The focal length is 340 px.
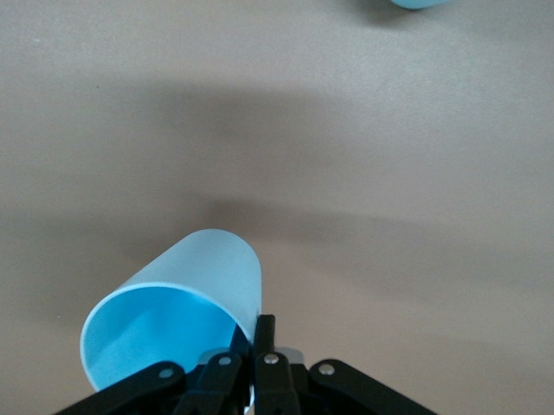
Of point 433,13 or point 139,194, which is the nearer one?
point 433,13

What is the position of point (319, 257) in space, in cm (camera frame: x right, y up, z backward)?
(3.7, -4.4, -30.3)

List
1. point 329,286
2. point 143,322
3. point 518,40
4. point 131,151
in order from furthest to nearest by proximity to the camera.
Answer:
1. point 329,286
2. point 131,151
3. point 518,40
4. point 143,322

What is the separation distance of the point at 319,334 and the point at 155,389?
0.254 meters

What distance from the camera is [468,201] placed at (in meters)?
0.271

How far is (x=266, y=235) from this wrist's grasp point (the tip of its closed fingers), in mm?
142

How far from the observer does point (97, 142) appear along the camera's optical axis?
0.950ft

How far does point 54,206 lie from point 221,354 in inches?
11.06

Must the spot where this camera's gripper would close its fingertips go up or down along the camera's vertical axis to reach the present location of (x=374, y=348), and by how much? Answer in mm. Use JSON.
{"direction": "down", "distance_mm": 80}

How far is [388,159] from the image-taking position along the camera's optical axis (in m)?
0.267

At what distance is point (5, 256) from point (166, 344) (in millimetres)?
274

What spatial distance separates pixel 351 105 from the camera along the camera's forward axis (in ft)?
0.842

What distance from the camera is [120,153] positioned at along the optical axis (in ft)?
0.953

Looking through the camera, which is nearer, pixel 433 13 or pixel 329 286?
pixel 433 13

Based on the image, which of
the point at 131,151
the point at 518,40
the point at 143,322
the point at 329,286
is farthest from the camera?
the point at 329,286

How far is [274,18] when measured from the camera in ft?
0.794

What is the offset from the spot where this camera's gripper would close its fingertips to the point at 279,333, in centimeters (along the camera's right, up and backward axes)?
(1.1, -6.6, -17.4)

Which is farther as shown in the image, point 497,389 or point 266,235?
point 497,389

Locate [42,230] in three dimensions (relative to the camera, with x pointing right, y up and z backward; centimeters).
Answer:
(-23.3, -2.1, -32.7)

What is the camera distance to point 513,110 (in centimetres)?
24.5

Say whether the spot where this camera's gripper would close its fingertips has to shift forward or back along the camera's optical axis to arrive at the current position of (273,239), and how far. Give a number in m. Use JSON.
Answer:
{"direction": "forward", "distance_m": 0.138}

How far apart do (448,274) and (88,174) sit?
33.5cm

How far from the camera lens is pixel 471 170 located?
0.863ft

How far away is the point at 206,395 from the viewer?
9.1 centimetres

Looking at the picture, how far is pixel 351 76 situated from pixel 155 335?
8.58 inches

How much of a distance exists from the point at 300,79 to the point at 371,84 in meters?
0.053

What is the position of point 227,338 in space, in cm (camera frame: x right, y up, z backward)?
(-3.0, -7.6, -19.5)
